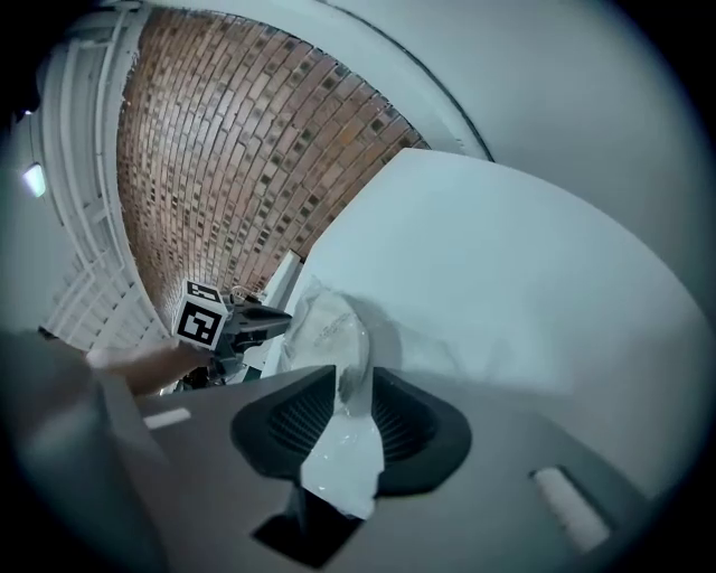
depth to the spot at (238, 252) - 0.962 meters
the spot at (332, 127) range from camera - 0.504 meters
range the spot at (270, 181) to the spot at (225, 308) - 0.716 meters
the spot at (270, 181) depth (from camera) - 0.661 meters
